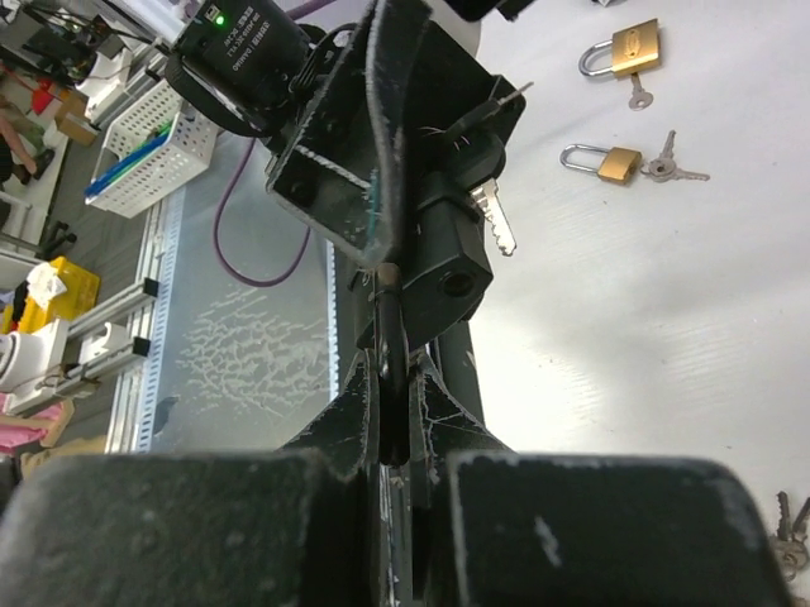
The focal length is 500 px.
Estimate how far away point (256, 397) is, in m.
0.600
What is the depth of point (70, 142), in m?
4.296
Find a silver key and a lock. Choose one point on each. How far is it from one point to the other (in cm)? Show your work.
Silver key: pixel (485, 195), depth ≈ 21.2 cm
Lock: pixel (620, 163), depth ≈ 42.3 cm
Offset across the image ≈ 16.9 cm
Depth offset = 42.3 − 21.2 = 21.1 cm
Straight-line distance = √(offset across the image² + depth offset²) = √(16.9² + 21.1²) = 27.0 cm
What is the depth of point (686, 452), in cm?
33.9
